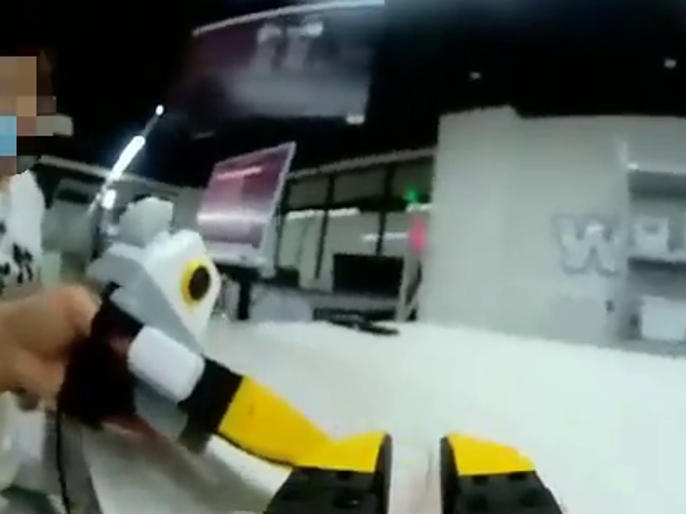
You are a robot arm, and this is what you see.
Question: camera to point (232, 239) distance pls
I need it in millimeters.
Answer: 753 millimeters

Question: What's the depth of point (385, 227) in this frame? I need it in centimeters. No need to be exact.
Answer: 416 centimeters

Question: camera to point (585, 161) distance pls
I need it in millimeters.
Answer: 2362 millimeters

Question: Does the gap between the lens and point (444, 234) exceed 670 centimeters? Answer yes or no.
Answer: no

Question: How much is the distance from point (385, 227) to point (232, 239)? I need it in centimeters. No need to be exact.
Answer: 350 centimeters

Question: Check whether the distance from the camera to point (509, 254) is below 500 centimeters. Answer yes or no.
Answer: yes

